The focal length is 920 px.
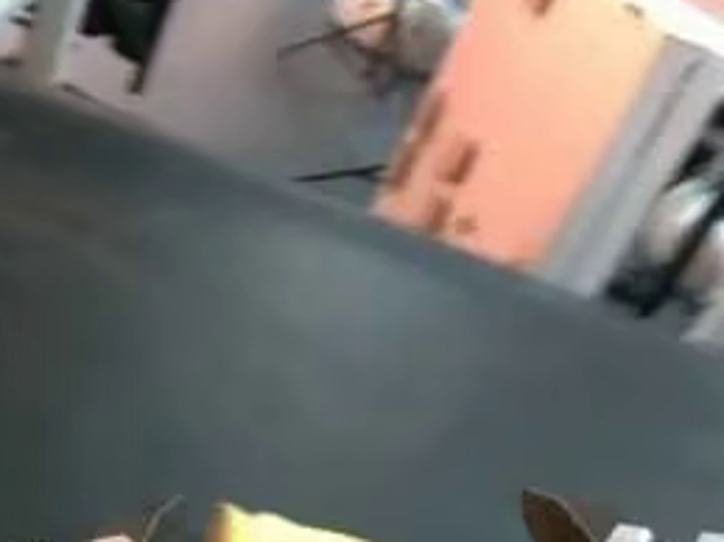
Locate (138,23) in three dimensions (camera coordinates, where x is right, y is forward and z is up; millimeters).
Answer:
(-430, 1757, 473)

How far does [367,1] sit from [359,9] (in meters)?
0.048

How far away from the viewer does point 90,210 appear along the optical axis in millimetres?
409

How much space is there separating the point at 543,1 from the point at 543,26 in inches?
1.91

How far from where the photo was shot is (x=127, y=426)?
0.312 metres

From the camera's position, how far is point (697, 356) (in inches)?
22.23

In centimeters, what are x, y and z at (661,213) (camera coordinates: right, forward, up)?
(97.8, 306.6, 18.6)

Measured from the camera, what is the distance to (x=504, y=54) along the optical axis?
4.988ft

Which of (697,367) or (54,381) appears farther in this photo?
(697,367)

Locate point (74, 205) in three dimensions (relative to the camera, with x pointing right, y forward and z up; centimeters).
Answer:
(-12.9, 40.7, 2.9)

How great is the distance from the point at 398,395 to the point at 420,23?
344.4 cm

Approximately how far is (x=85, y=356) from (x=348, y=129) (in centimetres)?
264.8

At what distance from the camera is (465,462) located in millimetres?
377

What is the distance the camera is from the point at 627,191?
120.9 cm

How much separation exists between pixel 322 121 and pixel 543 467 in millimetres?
2588

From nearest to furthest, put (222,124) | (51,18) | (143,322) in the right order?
1. (143,322)
2. (51,18)
3. (222,124)

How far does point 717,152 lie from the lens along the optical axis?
12.740 ft

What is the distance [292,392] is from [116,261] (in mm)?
95

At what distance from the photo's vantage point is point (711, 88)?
115.0cm

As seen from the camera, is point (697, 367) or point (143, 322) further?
point (697, 367)

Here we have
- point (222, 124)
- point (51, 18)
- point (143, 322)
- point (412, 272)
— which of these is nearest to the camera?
point (143, 322)

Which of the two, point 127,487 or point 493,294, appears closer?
point 127,487

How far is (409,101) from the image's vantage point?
342.7cm
